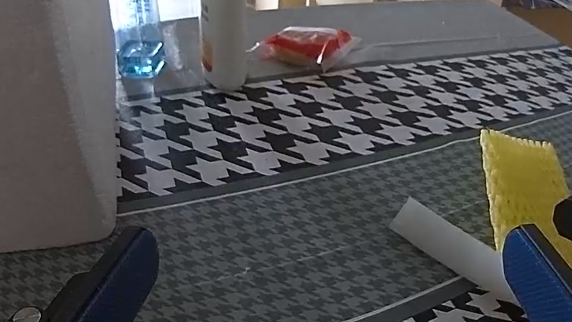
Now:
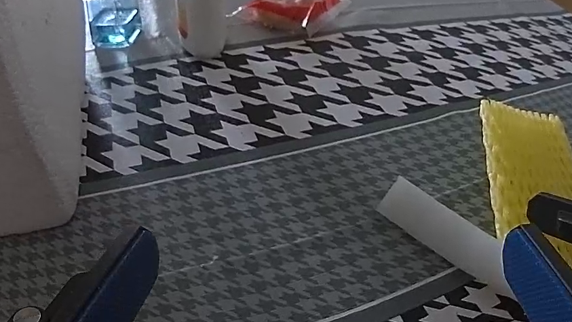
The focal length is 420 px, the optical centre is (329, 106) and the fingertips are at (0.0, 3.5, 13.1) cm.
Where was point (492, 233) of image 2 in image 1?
[492, 246]
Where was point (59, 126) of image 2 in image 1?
[103, 149]
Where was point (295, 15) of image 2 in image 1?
[310, 52]
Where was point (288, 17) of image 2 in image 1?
[304, 53]
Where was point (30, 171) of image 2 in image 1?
[79, 189]
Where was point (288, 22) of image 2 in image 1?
[303, 58]
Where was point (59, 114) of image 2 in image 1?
[103, 138]
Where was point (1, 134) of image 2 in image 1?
[57, 155]
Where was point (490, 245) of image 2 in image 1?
[491, 257]
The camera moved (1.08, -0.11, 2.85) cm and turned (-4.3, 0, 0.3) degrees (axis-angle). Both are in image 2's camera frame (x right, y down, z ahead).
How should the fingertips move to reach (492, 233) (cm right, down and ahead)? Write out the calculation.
In image 1: (492, 246)
Lens distortion: too large to triangulate
Estimated depth ≈ 20.4 cm
Right of the camera ≈ 8.7 cm
Down from the camera ≈ 6.7 cm
Offset = (right, down, depth) - fingertips = (8.7, 6.7, 20.4) - (0.0, 3.5, 13.1) = (8.7, 3.2, 7.3) cm
Would closing now pinch that exact spot? no
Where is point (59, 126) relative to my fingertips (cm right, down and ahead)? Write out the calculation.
In image 1: (103, 149)
Lens distortion: too large to triangulate
Estimated depth ≈ 17.7 cm
Right of the camera ≈ -13.4 cm
Down from the camera ≈ 1.0 cm
Offset = (right, down, depth) - fingertips = (-13.4, 1.0, 17.7) - (0.0, 3.5, 13.1) = (-13.4, -2.5, 4.6) cm
Would closing now pinch that exact spot? no
